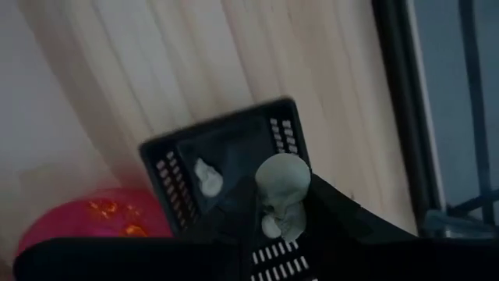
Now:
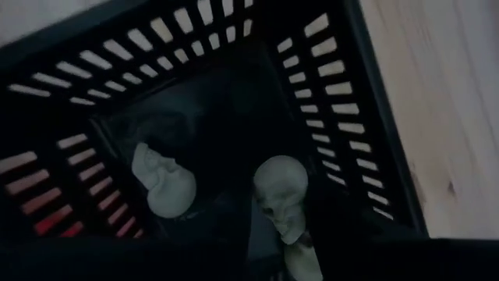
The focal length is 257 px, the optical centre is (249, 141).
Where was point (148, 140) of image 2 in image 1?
[200, 156]
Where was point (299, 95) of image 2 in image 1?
[277, 143]
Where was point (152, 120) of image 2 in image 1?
[203, 146]
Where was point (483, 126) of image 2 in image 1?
[372, 165]
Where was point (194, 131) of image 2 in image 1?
[224, 154]
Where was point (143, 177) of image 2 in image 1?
[200, 175]
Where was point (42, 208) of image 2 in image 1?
[167, 185]
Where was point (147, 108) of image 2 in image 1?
[202, 140]
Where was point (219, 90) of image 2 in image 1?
[239, 135]
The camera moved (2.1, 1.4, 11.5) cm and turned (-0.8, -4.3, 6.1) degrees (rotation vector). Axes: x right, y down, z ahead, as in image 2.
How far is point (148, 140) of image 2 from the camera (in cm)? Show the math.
Match in image 1: (200, 156)
Lens distortion: small
Without the rotation = (200, 156) rotated by (0.8, 4.3, -6.1) degrees = (221, 156)
Disparity in x = 221 - 148 = 73 px
Pixels from centre = 221 - 249 = -28 px
Depth = (focal length × move right - pixels from centre × move ahead) / disparity = (257 × 2.1 - (-28) × 11.5) / 73 = (539.7 - (-322)) / 73 = 861.7 / 73 = 11.8 cm
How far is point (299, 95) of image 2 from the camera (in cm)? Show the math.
Match in image 1: (277, 143)
Lens distortion: small
Without the rotation = (277, 143) rotated by (0.8, 4.3, -6.1) degrees = (297, 135)
Disparity in y = 135 - 95 = 40 px
Pixels from centre = 135 - 141 = -6 px
Depth = (focal length × move down - pixels from centre × move ahead) / disparity = (257 × 1.4 - (-6) × 11.5) / 40 = (359.8 - (-69)) / 40 = 428.8 / 40 = 10.7 cm
